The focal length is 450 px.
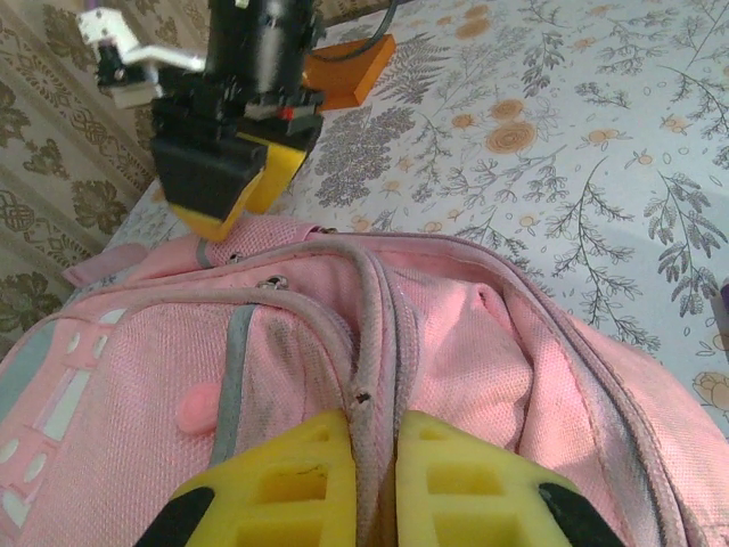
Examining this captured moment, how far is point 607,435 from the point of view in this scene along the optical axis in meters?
0.102

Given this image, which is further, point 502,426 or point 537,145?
point 537,145

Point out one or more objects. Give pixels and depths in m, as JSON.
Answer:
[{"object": "backpack", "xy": [478, 376], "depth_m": 0.111}]

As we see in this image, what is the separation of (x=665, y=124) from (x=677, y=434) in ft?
0.942

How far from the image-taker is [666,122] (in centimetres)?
31.2

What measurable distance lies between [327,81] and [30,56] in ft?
1.052

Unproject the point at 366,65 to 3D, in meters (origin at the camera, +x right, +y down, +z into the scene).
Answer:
(-0.003, -0.239, 0.507)

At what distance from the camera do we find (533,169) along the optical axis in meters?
0.333

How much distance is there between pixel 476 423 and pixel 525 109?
1.121 feet

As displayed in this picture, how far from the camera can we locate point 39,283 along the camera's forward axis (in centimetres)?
47.0

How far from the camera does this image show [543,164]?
13.05 inches

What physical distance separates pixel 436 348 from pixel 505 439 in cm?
2.8

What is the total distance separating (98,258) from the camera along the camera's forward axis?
1.536 feet

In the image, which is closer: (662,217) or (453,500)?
(453,500)

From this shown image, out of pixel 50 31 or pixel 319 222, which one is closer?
pixel 319 222

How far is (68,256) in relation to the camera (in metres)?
0.500

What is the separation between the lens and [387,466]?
0.076 m

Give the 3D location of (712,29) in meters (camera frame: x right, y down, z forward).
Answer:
(0.276, -0.196, 0.353)
